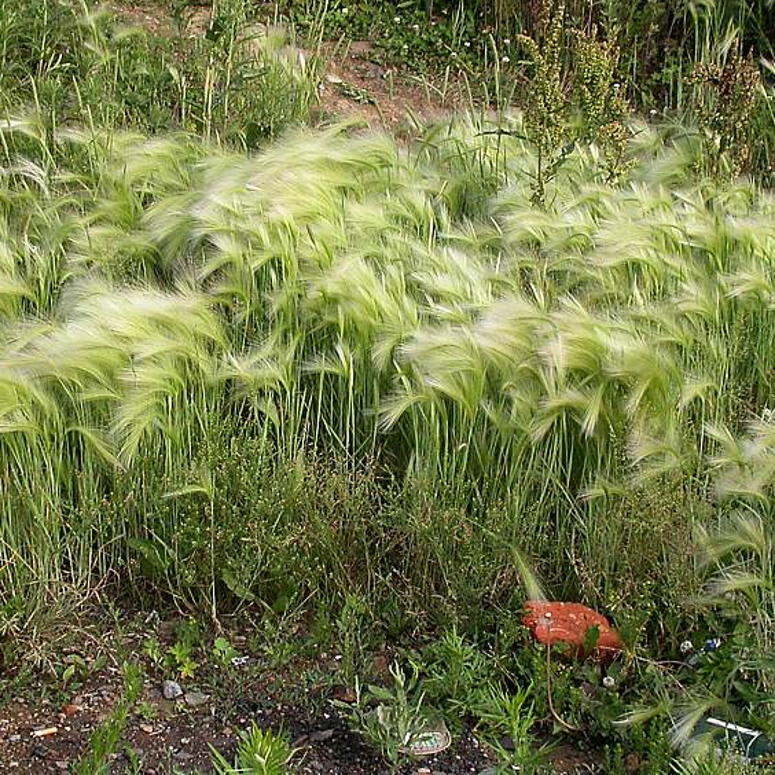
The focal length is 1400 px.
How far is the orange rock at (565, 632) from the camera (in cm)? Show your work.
Endpoints: (522, 621), (619, 634)
Physical size ≈ 19.4 cm
Size in pixels = sqrt((619 - 522)^2 + (634 - 621)^2) = 98 px
Distance from the camera = focal length * physical size / size in pixels = 1400 * 19.4 / 98 = 277.1 cm
